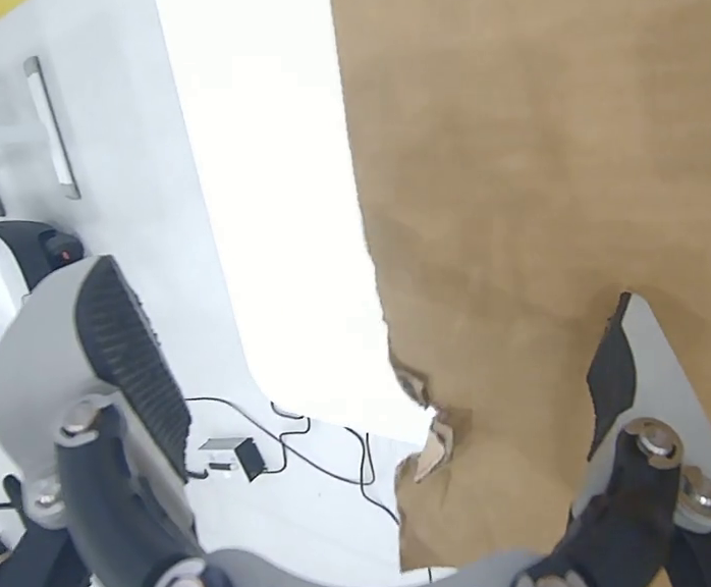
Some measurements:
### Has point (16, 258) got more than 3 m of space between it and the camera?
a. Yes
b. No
b. No

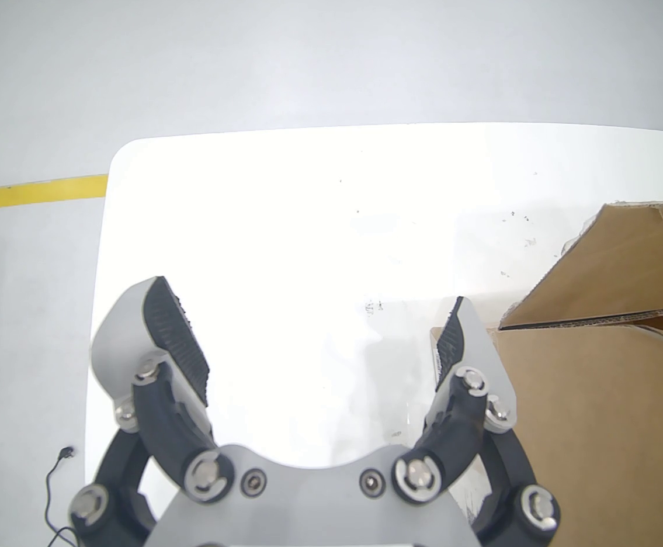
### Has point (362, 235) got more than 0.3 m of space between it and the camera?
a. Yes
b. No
a. Yes

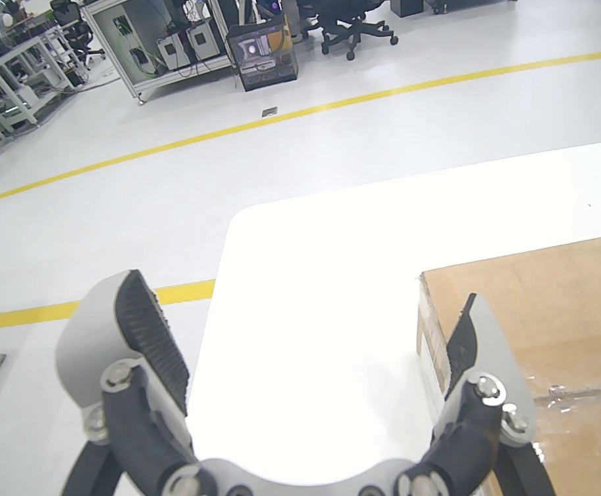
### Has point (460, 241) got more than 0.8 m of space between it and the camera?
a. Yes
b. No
b. No

